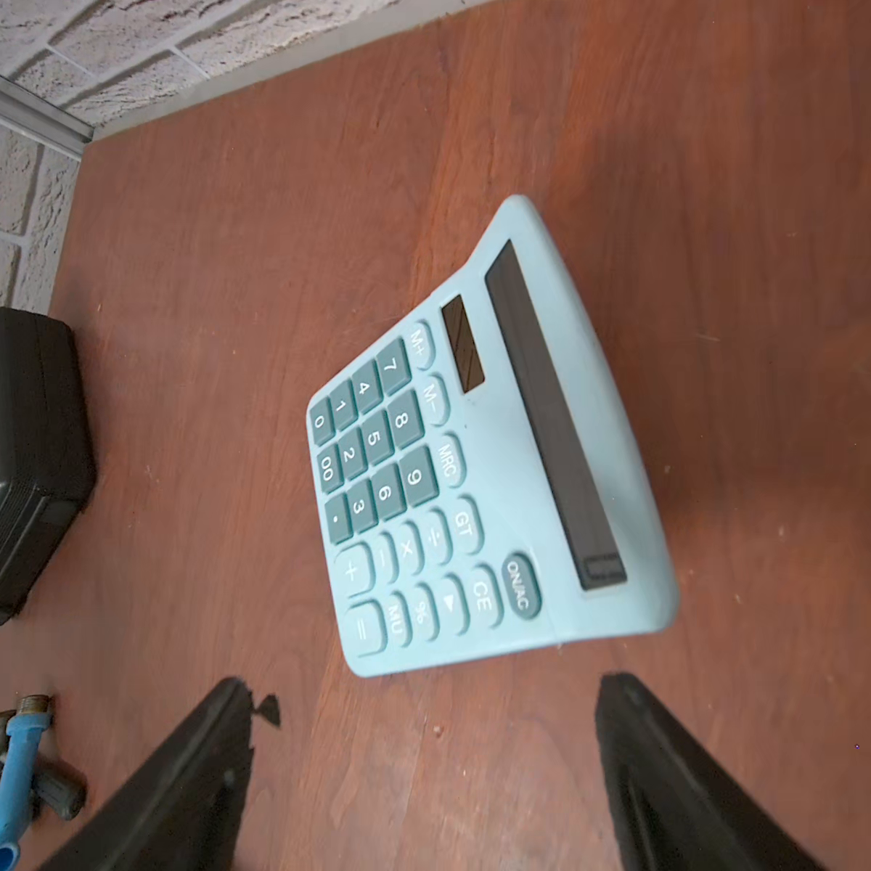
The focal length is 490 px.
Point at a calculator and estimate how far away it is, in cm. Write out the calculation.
Pixel: (493, 539)
Edges: (444, 282), (516, 651)
Size in the image = √((516 − 444)² + (651 − 282)²) = 376 px
Real size ≈ 11.3 cm
Distance from the camera = focal length × real size ÷ size in the image = 490 × 11.3 ÷ 376 = 14.7 cm
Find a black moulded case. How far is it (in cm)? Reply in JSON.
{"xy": [10, 464], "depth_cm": 36.5}
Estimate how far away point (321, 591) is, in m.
0.237
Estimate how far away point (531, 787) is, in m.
0.167
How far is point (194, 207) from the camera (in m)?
0.368
